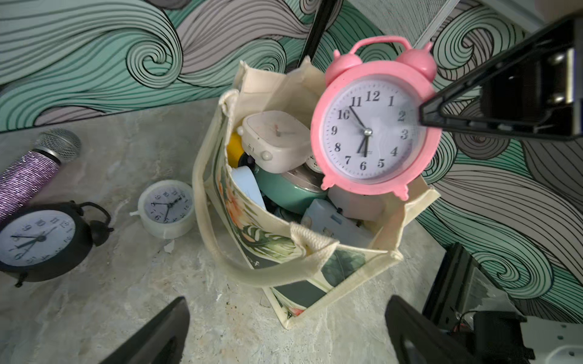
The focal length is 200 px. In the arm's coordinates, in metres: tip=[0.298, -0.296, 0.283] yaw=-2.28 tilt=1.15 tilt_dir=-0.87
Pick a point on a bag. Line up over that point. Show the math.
Bag: pixel (356, 284)
Spot straight below the gripper: (225, 337)
Offset right in the image: about 0.097 m
Offset up in the image: about 0.032 m
Image right, in the arm's axes = (cos(yaw), sin(yaw)) = (cos(-2.28), sin(-2.28)) = (-0.651, -0.759)
Image up, in the arm's axes = (-sin(yaw), cos(yaw)) = (0.759, -0.651)
Move = offset right * image right + offset up * image up = 0.097 * (-0.651, -0.759) + 0.032 * (0.759, -0.651) = (-0.039, -0.094) m
New position = tip + move = (0.298, -0.296) + (-0.039, -0.094) = (0.259, -0.390) m
Distance to move = sqrt((-0.039)^2 + (-0.094)^2) = 0.102 m
Lined up already (within 0.02 m)? 0.102 >= 0.02, so no
